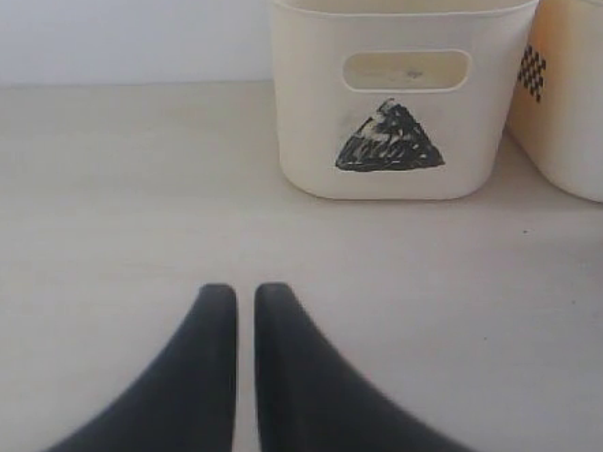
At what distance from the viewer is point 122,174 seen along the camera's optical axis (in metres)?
0.527

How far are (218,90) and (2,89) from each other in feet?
0.736

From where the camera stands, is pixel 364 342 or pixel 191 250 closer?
pixel 364 342

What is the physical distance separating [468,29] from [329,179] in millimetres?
139

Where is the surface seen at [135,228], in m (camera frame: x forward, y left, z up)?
(0.464, 0.116, -0.002)

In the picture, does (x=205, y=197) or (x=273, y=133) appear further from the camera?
(x=273, y=133)

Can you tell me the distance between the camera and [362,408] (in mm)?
77

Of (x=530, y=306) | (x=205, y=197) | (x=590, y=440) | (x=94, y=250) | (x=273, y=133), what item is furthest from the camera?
(x=273, y=133)

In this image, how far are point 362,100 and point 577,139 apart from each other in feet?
0.529

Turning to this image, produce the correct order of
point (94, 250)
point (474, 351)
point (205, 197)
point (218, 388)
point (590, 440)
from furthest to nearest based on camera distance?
point (205, 197) > point (94, 250) > point (474, 351) > point (590, 440) > point (218, 388)

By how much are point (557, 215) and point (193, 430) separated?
0.460 meters

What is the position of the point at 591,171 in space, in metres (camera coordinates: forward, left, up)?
(0.494, -0.203, 0.039)

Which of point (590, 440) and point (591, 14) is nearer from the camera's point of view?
point (590, 440)

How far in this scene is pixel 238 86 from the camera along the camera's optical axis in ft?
2.215

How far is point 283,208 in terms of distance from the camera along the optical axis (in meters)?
0.490

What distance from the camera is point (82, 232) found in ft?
1.508

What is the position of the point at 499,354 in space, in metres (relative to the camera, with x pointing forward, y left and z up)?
(0.377, -0.105, -0.068)

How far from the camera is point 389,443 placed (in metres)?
0.069

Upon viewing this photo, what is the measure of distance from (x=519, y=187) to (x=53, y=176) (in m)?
0.359

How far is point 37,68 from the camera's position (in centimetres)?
66.2

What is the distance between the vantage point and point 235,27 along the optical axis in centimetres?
65.1

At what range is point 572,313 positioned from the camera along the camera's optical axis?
15.99 inches
